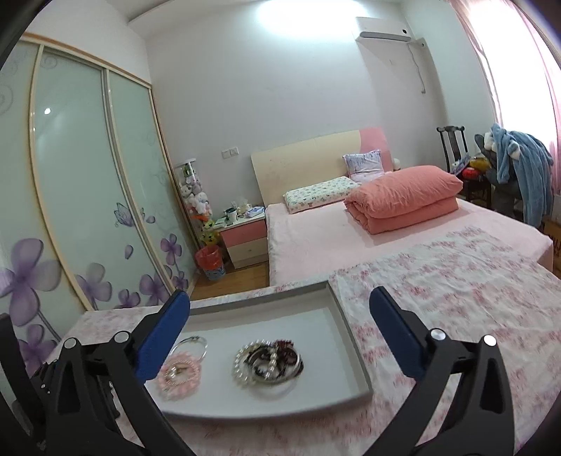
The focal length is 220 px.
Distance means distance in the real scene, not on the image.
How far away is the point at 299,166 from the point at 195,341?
2007mm

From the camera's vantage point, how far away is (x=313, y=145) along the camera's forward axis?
206.1 cm

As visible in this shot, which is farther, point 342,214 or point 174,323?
point 342,214

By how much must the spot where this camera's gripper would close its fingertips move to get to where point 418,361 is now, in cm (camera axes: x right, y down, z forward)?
(4.8, 1.1, -7.5)

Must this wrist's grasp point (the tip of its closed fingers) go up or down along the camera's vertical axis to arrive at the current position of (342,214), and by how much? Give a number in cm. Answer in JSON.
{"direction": "up", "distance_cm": 12.9}

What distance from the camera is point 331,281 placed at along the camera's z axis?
1.074 feet

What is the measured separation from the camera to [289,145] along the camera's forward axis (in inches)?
81.12

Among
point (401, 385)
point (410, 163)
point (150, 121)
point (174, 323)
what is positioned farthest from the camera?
point (410, 163)

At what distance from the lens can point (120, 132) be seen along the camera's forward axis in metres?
1.257

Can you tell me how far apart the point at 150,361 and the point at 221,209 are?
2.308m

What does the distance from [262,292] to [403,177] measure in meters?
1.138

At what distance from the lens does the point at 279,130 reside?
206.0cm

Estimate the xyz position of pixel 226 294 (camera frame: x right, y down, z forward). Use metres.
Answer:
(-0.457, 0.566, 1.752)

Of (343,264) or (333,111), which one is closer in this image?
(343,264)

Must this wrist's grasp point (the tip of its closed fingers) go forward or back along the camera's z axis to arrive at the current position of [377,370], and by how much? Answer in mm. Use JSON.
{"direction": "forward", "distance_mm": 60}

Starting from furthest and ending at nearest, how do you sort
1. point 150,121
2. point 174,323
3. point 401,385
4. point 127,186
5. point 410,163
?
1. point 410,163
2. point 150,121
3. point 127,186
4. point 401,385
5. point 174,323

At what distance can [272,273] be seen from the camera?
108.4cm

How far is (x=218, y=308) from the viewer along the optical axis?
34.6 centimetres

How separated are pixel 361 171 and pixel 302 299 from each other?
1962 millimetres

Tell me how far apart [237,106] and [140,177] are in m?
1.197

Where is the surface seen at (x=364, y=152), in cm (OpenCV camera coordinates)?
(88.8, -79.4, 207.8)

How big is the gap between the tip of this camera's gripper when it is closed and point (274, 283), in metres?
0.892

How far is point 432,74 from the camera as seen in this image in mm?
1772

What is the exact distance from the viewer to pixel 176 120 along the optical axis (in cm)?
194.6

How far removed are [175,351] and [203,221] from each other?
1948mm

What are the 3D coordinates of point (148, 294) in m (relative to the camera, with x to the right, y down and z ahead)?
(-0.948, 0.476, 1.294)

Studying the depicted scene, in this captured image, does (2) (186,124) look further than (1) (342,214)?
Yes
